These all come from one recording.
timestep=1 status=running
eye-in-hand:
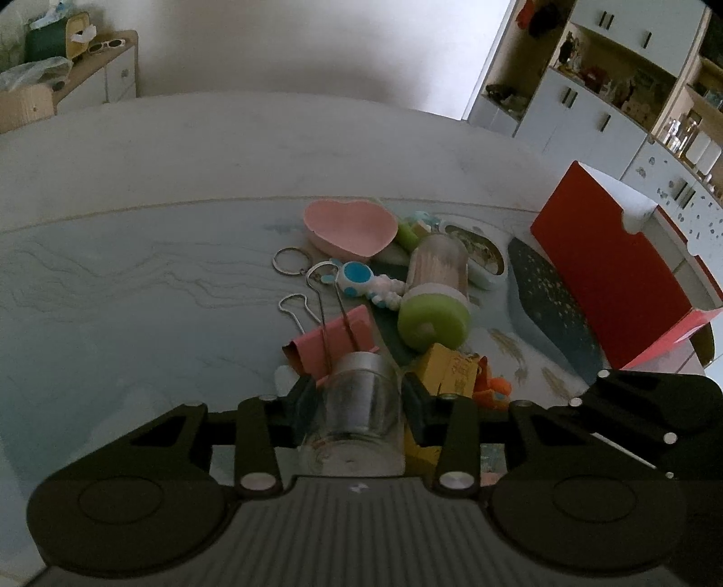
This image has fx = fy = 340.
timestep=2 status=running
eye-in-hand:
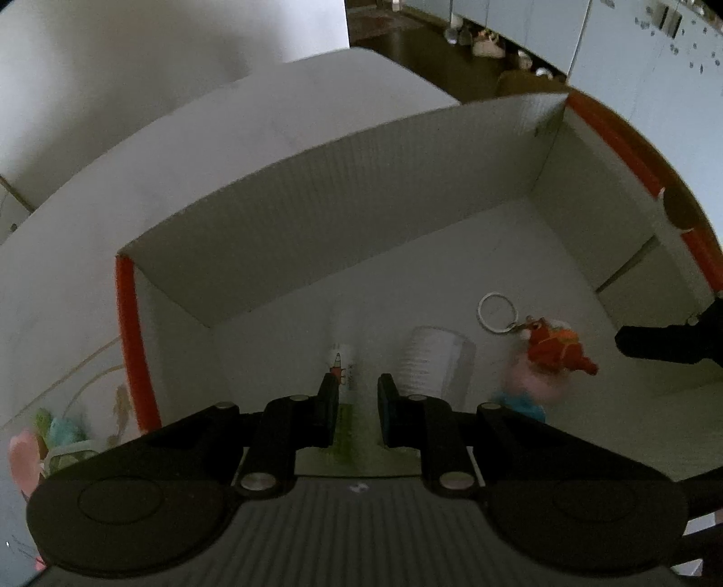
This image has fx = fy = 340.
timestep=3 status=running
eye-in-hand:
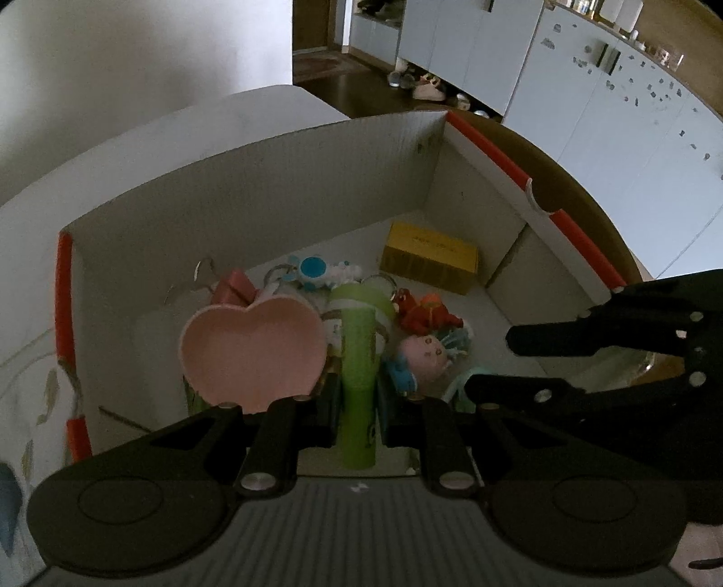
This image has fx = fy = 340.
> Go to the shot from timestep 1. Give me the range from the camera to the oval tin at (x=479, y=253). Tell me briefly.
Somewhere near 264 mm.
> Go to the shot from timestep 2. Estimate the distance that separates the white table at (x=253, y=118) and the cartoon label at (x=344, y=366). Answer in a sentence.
My estimate is 277 mm.
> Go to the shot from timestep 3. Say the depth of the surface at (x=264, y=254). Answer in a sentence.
The surface at (x=264, y=254) sits about 253 mm away.
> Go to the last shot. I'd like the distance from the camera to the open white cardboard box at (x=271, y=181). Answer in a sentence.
The camera is 203 mm from the open white cardboard box at (x=271, y=181).
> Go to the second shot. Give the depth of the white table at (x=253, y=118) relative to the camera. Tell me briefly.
Roughly 309 mm.
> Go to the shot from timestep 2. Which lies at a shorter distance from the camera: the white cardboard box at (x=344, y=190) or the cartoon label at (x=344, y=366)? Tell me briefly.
The white cardboard box.
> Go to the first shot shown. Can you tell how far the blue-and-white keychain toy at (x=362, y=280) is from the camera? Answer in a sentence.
It's about 225 mm away.
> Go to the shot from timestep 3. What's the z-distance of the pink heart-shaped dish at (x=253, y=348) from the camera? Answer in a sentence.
It's about 162 mm away.
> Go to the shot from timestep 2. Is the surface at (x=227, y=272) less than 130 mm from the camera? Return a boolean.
False
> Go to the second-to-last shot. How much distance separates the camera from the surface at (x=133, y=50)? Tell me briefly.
Approximately 578 mm.
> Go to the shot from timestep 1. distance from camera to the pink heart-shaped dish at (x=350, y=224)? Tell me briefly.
252 mm, roughly.
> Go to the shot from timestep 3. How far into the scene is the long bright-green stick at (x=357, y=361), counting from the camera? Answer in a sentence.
I'd estimate 132 mm.
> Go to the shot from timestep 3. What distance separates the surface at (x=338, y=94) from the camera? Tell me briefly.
Approximately 1860 mm.
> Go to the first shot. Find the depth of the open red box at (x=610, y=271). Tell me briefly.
262 mm from the camera.
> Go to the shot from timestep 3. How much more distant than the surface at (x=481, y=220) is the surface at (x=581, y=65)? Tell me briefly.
782 mm, approximately.
